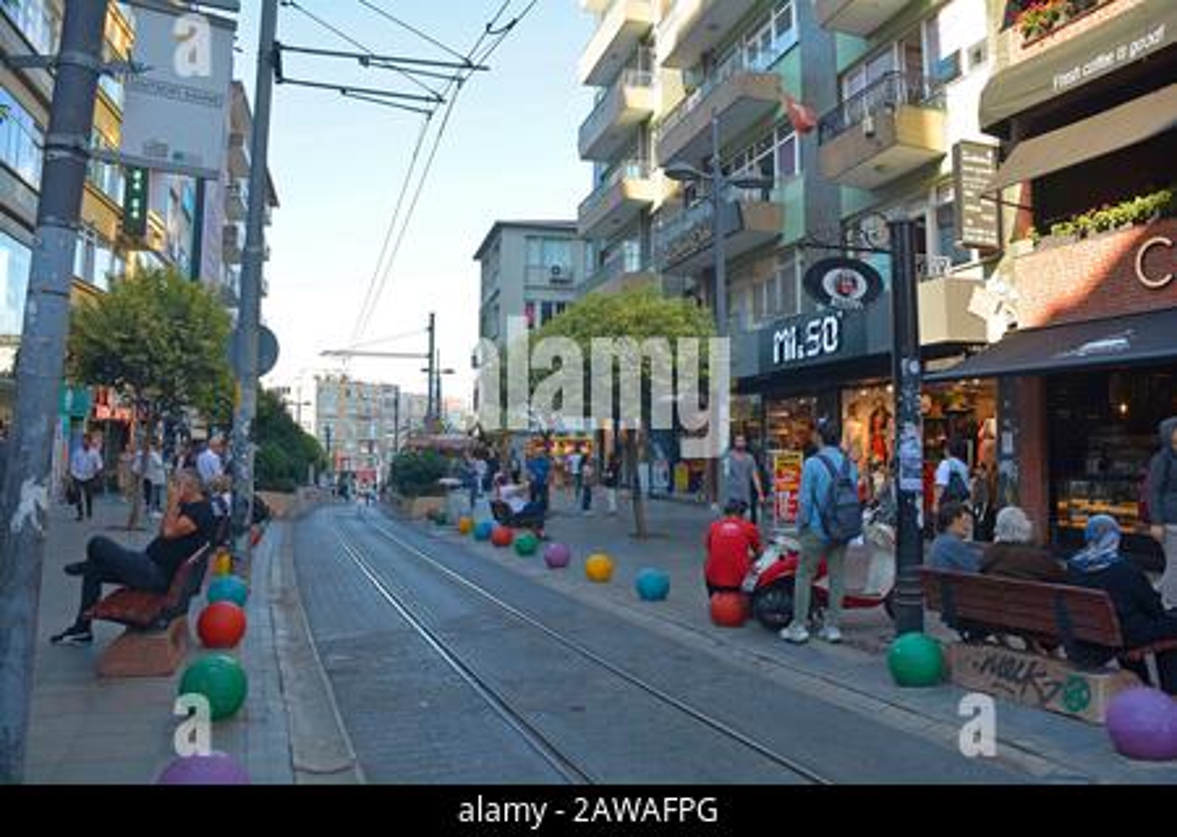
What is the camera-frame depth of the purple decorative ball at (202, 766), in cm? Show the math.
Opposite edges: (158, 777), (247, 777)
Physical size across the view ≈ 36.6 cm
Size in pixels = 247 - 158 = 89 px
Focal length ≈ 1050 px
Distance = focal length · physical size / size in pixels = 1050 · 36.6 / 89 = 431.8 cm
